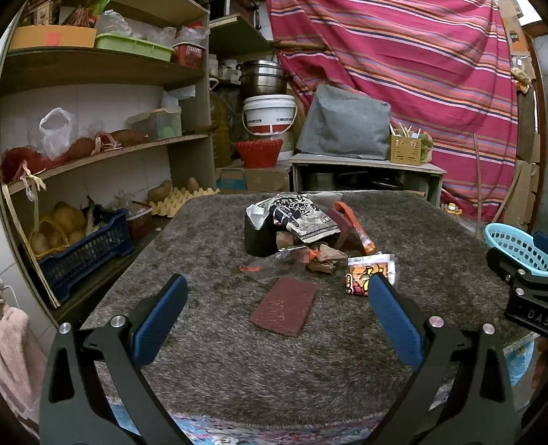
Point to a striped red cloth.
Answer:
(418,66)

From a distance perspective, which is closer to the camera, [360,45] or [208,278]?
[208,278]

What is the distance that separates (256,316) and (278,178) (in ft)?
2.408

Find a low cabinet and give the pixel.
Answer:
[365,165]

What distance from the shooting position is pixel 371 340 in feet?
0.641

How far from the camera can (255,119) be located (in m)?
1.104

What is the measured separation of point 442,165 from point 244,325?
151.1 centimetres

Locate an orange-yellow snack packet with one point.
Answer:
[368,272]

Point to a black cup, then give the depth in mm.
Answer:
[257, 237], 343 mm

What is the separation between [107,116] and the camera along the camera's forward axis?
22.90 inches

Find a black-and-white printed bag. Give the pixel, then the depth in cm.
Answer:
(301,215), 34.7 cm

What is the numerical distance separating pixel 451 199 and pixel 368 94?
2.993 ft

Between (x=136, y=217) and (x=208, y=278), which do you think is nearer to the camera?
(x=208, y=278)

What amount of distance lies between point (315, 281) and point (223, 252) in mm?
173

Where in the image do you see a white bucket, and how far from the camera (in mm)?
[269,112], 1063 mm

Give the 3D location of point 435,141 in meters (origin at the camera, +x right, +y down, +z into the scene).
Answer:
(1.026, -0.507, 1.050)

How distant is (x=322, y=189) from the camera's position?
1.116m

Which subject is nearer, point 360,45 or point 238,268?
point 238,268

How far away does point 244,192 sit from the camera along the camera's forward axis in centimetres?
97.8

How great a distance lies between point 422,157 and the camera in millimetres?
935

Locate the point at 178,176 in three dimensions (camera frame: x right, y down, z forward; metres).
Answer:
(-0.482, -0.228, 1.021)

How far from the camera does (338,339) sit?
205mm

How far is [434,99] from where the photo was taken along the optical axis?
94.2cm
